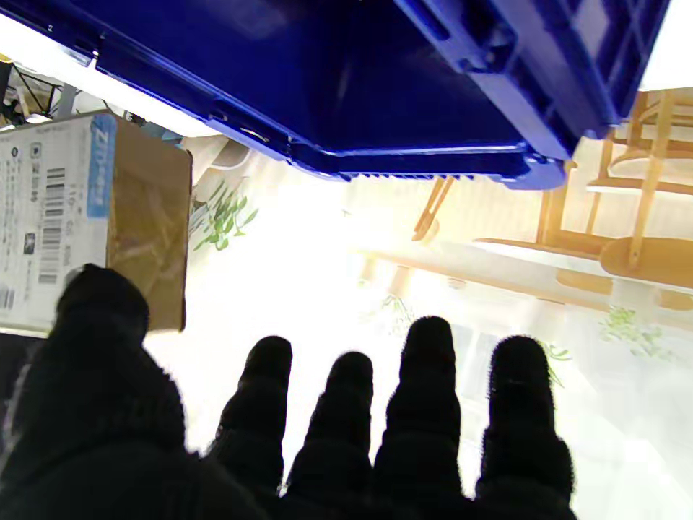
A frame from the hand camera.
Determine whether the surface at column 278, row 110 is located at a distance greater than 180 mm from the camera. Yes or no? yes
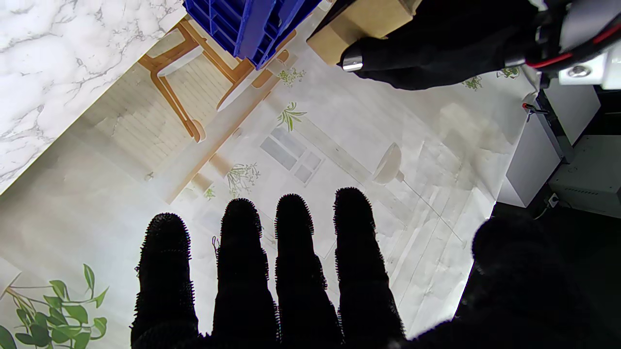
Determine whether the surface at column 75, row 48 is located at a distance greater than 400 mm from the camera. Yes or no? no
